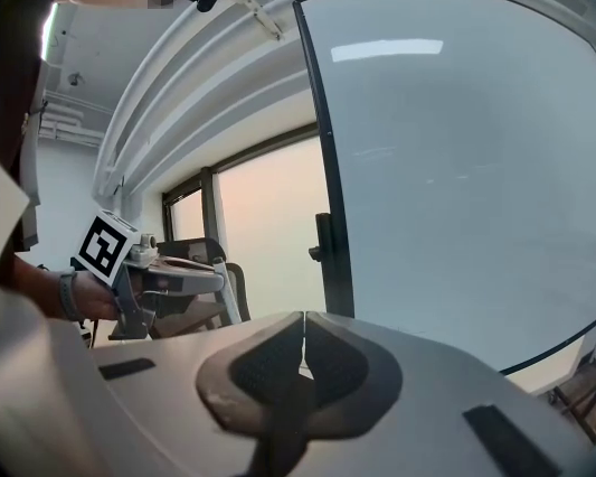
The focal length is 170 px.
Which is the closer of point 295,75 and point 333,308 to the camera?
point 333,308

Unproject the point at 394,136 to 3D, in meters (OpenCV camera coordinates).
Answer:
(0.133, -0.143, 0.192)

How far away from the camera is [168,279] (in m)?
0.181

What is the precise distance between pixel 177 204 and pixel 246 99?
1.571 metres

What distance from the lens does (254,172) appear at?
128.8 centimetres

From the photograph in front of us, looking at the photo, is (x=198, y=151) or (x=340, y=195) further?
(x=198, y=151)

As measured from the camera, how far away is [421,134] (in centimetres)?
17.7

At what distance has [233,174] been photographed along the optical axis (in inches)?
54.50

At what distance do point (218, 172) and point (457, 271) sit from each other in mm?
1736

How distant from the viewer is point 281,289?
1.279 meters

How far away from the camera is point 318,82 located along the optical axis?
221 mm

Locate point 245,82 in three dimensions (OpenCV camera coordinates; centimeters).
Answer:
(-33.4, -94.1, 78.2)

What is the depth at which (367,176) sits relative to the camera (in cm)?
21.2

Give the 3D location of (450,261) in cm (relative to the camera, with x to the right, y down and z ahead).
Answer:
(20.6, 3.3, 18.0)

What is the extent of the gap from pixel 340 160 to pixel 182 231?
2126 millimetres

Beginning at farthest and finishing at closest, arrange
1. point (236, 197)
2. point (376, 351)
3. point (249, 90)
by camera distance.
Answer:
1. point (236, 197)
2. point (249, 90)
3. point (376, 351)

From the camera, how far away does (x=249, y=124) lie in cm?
91.1

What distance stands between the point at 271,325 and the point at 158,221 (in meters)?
2.487

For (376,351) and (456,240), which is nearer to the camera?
(376,351)

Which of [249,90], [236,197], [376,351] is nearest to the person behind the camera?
[376,351]

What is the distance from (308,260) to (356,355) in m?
1.094

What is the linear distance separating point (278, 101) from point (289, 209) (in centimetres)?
68.4

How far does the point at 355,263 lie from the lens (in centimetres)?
22.9
